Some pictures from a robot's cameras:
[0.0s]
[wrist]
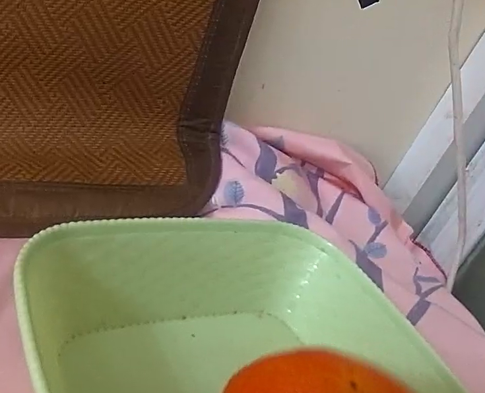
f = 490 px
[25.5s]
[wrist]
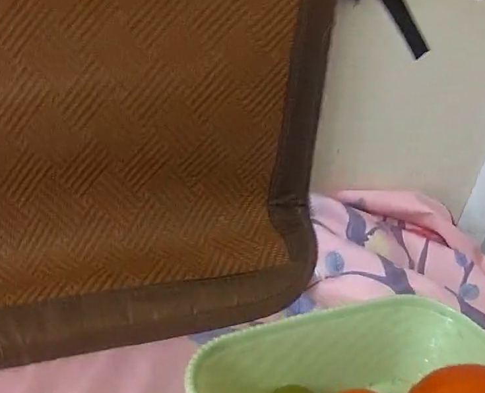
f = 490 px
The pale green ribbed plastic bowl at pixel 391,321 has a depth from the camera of 10.1 inches.
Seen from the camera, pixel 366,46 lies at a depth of 14.8 inches.
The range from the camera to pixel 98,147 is 11.9 inches.
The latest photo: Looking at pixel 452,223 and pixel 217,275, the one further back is pixel 452,223.
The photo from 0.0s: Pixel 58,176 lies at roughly 12.2 inches from the camera.
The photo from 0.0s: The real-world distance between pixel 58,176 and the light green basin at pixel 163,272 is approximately 4.9 inches.
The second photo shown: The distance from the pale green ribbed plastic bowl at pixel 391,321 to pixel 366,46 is 8.9 inches.
